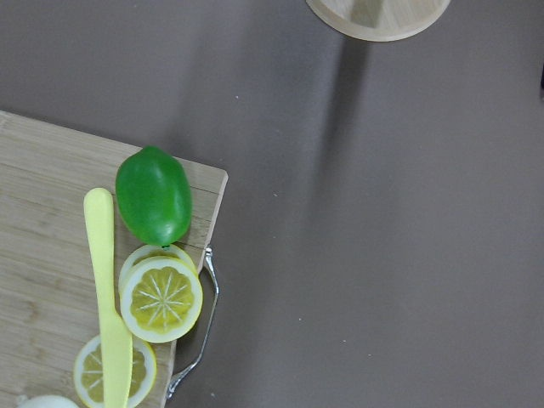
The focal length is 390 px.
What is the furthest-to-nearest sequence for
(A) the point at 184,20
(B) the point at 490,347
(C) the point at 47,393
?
1. (A) the point at 184,20
2. (B) the point at 490,347
3. (C) the point at 47,393

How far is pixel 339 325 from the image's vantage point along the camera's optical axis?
0.318 meters

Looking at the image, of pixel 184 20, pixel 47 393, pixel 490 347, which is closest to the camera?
pixel 47 393

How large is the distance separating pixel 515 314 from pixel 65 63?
1.438ft

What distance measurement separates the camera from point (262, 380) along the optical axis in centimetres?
31.0

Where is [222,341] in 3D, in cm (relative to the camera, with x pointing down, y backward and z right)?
(11.0, -31.3, -4.0)

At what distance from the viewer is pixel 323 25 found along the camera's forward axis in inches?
14.04

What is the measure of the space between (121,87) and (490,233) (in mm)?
339

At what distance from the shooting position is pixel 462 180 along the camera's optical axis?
34.0 centimetres

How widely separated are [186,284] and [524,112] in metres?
0.328

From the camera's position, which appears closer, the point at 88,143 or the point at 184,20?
the point at 88,143

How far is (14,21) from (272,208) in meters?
0.282

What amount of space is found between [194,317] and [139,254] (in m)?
0.063

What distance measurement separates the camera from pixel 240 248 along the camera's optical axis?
32.4cm

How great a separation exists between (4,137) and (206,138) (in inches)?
6.31

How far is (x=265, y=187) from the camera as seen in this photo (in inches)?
13.08

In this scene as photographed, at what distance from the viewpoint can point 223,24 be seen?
35.2cm

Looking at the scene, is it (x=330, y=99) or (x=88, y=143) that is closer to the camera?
(x=88, y=143)

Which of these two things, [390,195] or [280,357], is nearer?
[280,357]

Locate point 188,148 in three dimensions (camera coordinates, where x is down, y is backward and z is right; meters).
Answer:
(-0.046, -0.334, -0.072)

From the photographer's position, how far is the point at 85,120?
33.4cm

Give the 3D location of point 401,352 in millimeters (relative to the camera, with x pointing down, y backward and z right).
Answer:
(121, -317, 104)

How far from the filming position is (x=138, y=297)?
0.933 feet
